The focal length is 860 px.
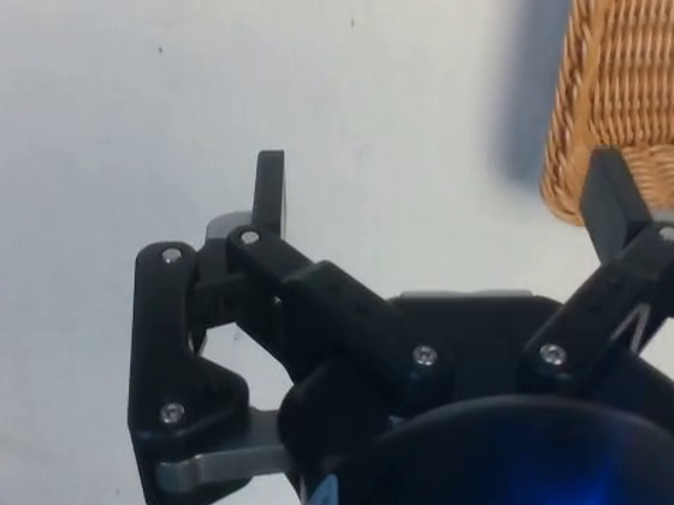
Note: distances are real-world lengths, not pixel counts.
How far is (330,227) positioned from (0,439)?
34.5 cm

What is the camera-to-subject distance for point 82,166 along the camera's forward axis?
561 millimetres

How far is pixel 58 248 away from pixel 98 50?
0.152 m

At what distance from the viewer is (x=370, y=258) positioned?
23.77 inches

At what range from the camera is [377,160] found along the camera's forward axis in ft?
1.834

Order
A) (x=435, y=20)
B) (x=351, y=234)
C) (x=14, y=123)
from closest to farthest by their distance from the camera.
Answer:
(x=435, y=20)
(x=14, y=123)
(x=351, y=234)

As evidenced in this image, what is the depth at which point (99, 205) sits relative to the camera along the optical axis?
57.8 centimetres

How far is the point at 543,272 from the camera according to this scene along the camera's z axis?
2.005 feet

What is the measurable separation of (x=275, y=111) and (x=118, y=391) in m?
0.276

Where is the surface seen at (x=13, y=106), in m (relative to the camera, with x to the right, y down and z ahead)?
(-0.200, -0.090, 0.537)

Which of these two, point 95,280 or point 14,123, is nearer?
point 14,123

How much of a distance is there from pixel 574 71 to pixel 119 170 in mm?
288

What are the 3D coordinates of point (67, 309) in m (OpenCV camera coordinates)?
(-0.197, 0.042, 0.629)

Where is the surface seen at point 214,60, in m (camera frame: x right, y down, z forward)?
(-0.073, -0.115, 0.520)

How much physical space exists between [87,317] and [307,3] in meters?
0.287

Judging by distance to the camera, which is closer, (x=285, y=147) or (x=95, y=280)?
(x=285, y=147)

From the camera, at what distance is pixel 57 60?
520mm

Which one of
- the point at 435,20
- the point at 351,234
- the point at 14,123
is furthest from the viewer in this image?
the point at 351,234

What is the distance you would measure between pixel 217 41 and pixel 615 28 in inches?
9.00

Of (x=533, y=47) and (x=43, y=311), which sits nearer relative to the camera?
(x=533, y=47)

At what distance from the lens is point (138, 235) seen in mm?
592

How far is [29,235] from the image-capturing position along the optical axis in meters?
0.592

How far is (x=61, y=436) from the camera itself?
2.317 ft
